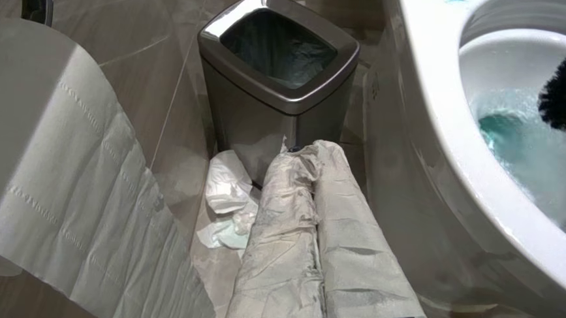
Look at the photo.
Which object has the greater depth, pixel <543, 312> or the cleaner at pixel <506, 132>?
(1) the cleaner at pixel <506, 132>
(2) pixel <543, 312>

1

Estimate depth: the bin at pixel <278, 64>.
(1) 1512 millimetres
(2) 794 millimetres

2

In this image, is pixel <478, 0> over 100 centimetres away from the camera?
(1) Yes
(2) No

2

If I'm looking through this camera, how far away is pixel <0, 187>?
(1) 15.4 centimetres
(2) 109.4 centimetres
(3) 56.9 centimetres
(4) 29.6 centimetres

1

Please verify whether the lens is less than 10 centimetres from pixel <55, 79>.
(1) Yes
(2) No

2

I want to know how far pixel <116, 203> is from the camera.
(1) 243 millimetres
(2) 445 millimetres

1

